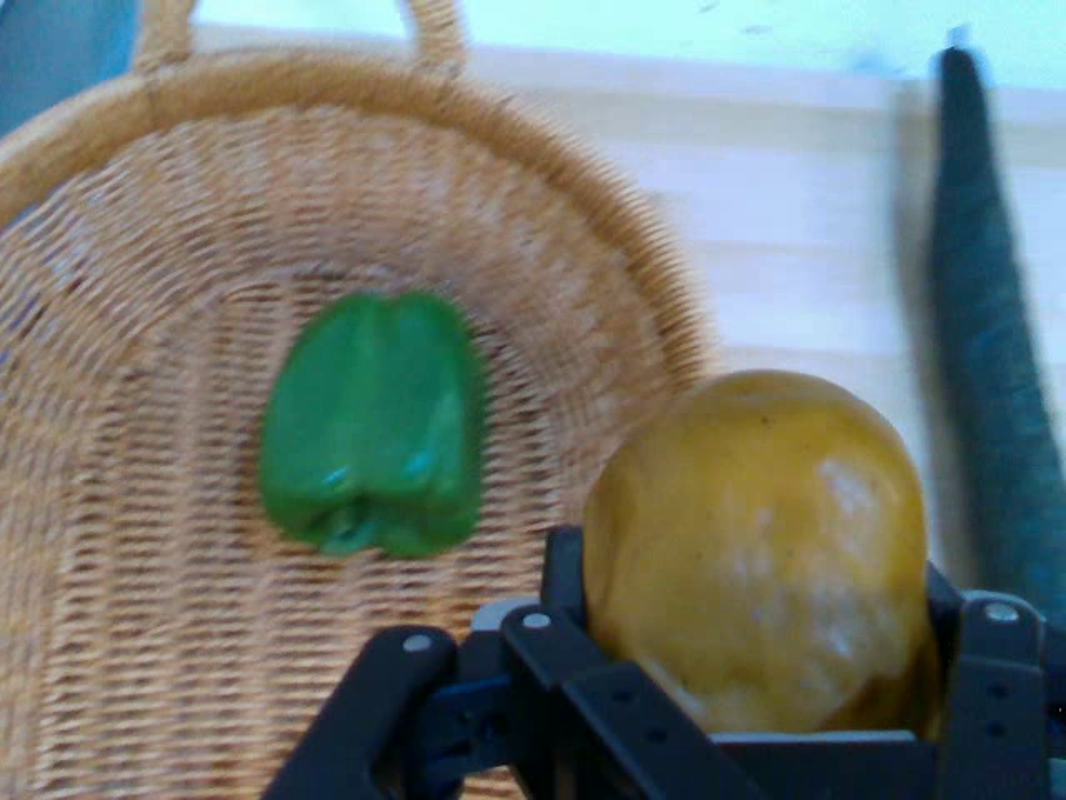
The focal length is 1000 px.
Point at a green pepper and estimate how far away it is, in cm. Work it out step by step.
Location: (375, 425)
Endpoints: (370, 546), (377, 295)
Span in the image = sqrt((377 - 370)**2 + (546 - 295)**2) = 251 px
Physical span ~ 8.2 cm
Distance from the camera = focal length * physical span / span in the image = 1000 * 8.2 / 251 = 32.7 cm
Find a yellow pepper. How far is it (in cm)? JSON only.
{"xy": [758, 542], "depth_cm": 13.8}
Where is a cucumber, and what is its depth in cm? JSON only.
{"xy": [993, 317], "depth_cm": 38.4}
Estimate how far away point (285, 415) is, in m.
0.31
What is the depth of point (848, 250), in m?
0.43
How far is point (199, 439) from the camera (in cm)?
36.6
